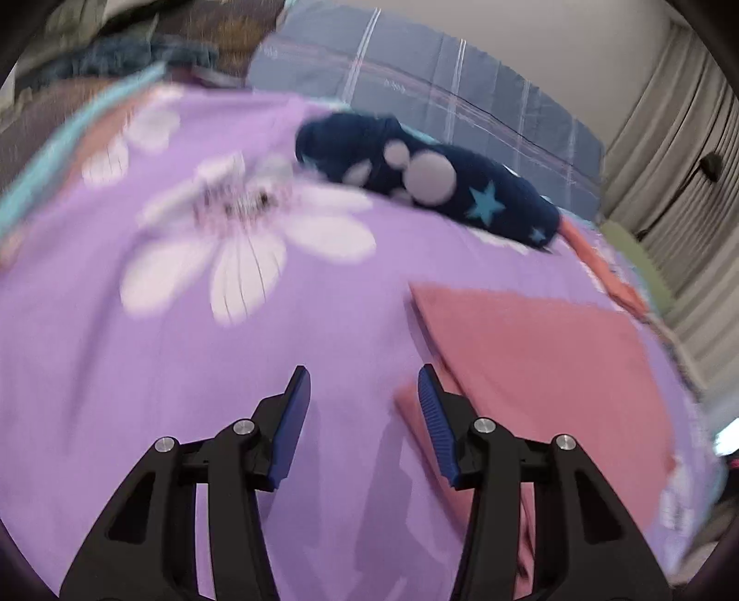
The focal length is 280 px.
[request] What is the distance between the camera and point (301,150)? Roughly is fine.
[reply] Estimated at 11 in.
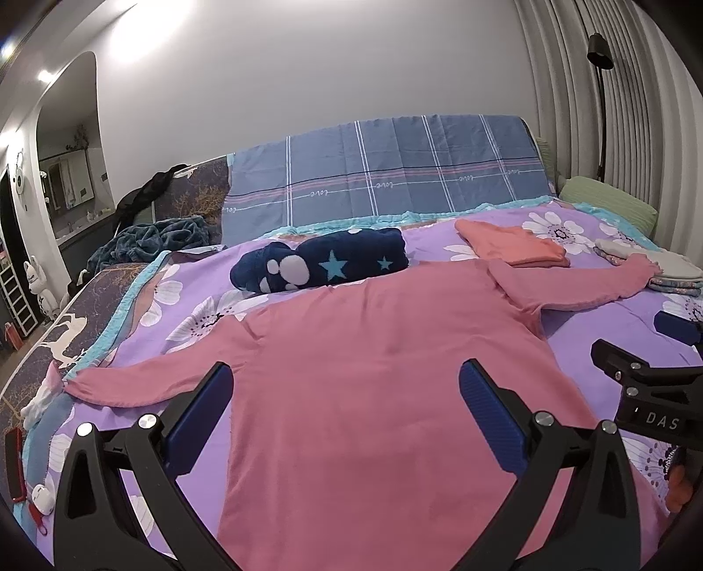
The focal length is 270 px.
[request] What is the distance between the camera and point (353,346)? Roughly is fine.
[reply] Estimated at 13 in.
